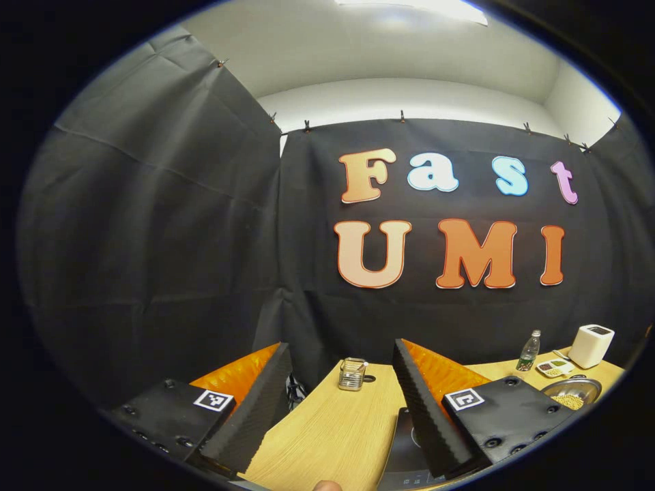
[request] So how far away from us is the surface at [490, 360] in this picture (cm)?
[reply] 63.7
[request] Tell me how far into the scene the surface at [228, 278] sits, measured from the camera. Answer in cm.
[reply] 71.9
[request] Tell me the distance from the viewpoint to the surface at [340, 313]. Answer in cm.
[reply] 92.4
